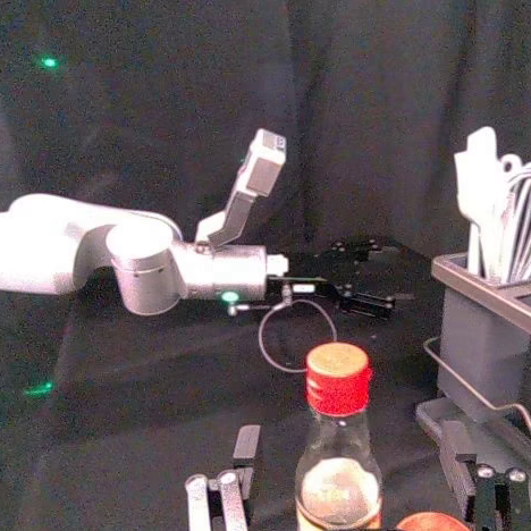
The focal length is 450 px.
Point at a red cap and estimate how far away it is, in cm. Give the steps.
Position in the image: (338, 368)
Edges: (339, 343), (339, 415)
Span in pixels = 415 - 343 = 72 px
Actual span ~ 3.5 cm
Depth = focal length * actual span / span in pixels = 450 * 3.5 / 72 = 21.9 cm
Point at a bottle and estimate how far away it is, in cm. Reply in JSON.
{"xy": [338, 481], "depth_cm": 22.0}
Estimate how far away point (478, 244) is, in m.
0.352
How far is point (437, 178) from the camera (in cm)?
95.1
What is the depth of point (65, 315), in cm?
83.5
